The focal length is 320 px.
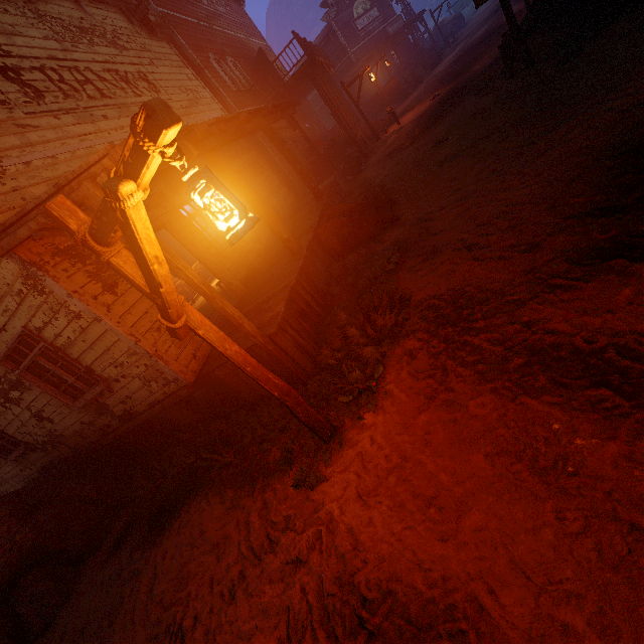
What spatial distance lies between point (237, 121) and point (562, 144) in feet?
18.8

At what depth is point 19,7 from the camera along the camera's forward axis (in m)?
6.30

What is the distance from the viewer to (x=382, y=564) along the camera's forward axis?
2.45m

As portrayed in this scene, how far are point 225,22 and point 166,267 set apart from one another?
22660 mm

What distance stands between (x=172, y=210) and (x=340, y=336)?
5085 mm

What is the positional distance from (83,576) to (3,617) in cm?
115

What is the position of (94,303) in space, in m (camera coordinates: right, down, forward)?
(-3.35, -0.27, 4.73)

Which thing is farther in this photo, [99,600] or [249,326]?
[99,600]

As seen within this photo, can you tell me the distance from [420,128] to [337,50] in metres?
20.4

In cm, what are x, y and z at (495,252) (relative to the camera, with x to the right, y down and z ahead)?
(224, -90, 416)

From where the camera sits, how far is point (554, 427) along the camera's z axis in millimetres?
2318

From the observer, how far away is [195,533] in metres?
4.22

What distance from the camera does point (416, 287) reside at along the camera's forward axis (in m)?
4.84

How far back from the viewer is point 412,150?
11055mm

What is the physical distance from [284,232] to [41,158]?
4094 mm

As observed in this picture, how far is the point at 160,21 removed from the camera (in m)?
10.2

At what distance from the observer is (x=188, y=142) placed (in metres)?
4.84

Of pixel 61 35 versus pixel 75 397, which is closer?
pixel 75 397

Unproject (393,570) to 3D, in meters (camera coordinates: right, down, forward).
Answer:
(0.53, 1.82, 2.37)

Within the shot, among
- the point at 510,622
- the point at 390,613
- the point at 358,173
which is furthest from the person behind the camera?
the point at 358,173

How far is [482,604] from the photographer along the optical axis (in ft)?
6.26

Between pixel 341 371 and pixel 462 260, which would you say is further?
pixel 462 260

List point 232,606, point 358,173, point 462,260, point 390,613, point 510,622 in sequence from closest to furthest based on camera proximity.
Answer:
point 510,622, point 390,613, point 232,606, point 462,260, point 358,173
